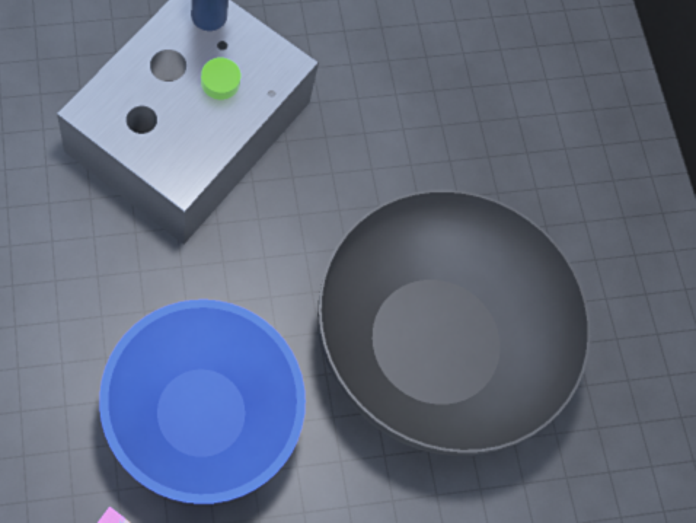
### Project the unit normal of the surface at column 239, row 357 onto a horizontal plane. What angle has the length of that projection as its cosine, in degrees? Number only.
39

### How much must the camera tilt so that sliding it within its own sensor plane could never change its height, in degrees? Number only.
22

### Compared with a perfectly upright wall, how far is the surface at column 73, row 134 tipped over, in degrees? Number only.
1

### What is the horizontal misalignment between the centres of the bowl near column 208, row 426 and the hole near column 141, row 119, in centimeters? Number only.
17.0

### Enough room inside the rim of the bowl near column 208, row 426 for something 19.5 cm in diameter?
No

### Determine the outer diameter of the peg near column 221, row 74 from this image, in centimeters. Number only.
2.4

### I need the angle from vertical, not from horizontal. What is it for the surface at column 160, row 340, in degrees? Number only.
36

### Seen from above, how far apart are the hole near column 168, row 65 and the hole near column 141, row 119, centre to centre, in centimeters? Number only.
4.1

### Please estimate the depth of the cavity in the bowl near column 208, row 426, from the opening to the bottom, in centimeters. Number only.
3.6

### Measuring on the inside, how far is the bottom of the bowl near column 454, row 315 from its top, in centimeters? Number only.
5.1

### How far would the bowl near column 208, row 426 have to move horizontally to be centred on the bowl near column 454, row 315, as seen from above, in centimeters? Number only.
14.9

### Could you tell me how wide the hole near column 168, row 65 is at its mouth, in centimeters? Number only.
2.3

